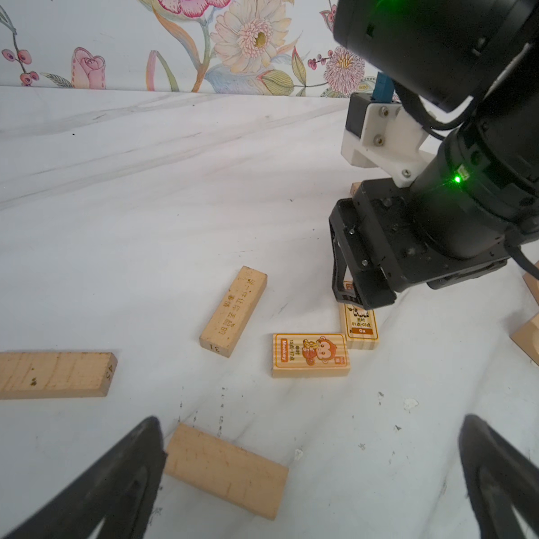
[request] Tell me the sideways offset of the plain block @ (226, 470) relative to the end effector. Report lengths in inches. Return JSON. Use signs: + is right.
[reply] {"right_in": -2.0}
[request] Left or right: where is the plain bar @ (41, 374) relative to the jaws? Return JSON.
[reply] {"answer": "left"}
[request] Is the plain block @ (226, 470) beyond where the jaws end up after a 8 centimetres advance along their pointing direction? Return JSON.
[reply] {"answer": false}
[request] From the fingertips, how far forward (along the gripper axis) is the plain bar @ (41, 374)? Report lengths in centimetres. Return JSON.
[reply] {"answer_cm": 8.6}
